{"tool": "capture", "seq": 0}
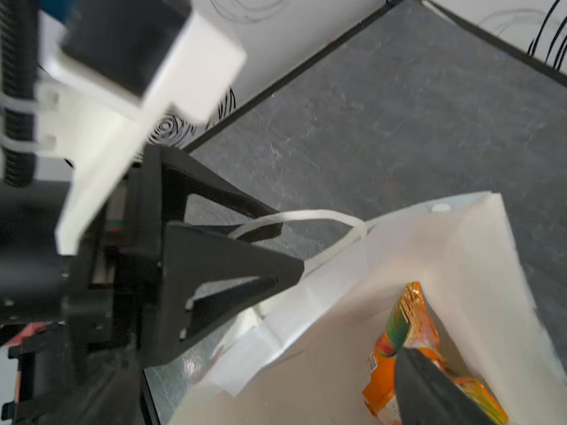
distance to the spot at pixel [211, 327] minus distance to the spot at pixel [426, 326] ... -157 mm
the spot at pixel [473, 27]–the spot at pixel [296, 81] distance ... 322 mm
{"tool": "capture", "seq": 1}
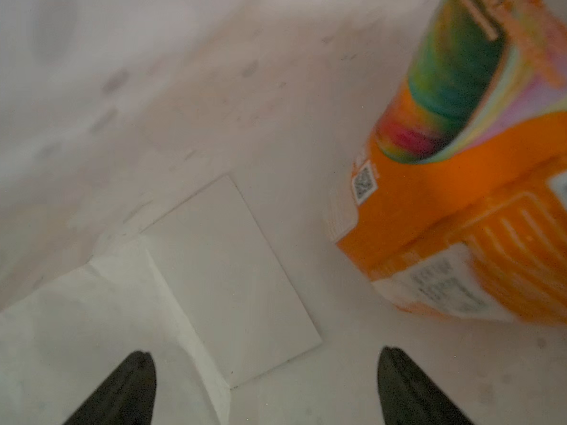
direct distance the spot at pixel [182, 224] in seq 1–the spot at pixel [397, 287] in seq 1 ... 129 mm
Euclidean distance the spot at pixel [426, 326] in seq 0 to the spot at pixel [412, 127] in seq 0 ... 293 mm
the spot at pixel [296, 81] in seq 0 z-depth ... 573 mm
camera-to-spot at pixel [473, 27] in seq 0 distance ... 557 mm
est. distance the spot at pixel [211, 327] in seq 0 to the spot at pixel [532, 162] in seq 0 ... 476 mm
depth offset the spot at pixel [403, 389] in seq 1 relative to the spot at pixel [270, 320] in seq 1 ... -113 mm
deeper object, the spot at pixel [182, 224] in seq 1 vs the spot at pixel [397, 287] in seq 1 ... the spot at pixel [182, 224] in seq 1
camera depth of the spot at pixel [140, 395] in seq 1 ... 85 mm
